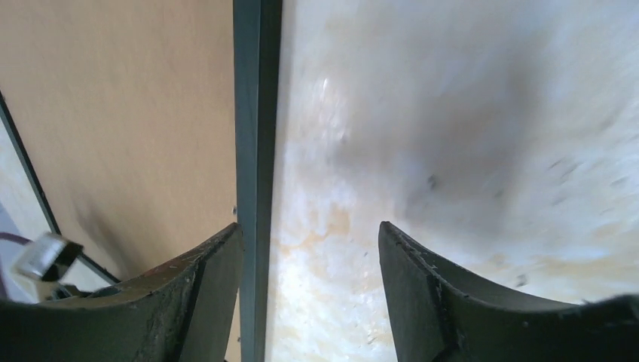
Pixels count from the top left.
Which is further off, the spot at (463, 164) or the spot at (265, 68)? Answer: spot at (265, 68)
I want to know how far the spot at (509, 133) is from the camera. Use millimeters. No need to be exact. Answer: 119
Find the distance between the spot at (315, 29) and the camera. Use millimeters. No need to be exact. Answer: 139
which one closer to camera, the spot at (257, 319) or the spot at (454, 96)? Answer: spot at (454, 96)
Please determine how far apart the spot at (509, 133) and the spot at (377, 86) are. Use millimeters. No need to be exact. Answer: 54
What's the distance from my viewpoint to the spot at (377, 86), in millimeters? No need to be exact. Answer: 136
